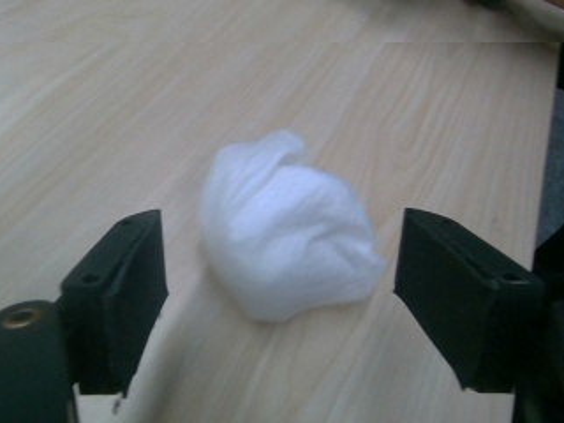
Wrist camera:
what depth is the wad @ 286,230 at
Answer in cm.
13 cm.
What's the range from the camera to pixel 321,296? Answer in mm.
136 mm.
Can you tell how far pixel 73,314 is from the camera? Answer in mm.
63 mm.
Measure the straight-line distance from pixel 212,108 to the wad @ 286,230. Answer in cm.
9 cm.
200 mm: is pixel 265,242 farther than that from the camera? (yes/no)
No.
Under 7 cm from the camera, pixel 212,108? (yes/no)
No.
